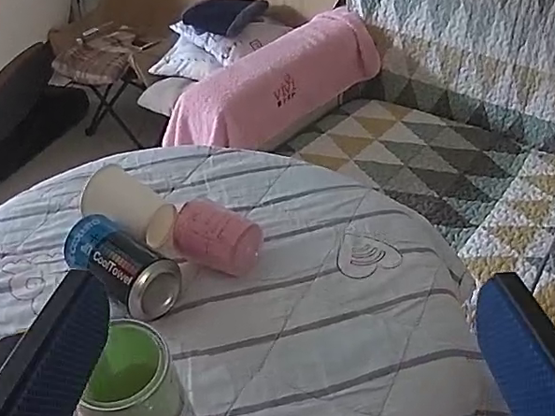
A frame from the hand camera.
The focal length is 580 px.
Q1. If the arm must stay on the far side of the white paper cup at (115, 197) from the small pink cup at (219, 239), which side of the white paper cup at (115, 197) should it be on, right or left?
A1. Left

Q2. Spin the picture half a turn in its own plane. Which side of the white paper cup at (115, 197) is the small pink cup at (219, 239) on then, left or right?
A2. Left

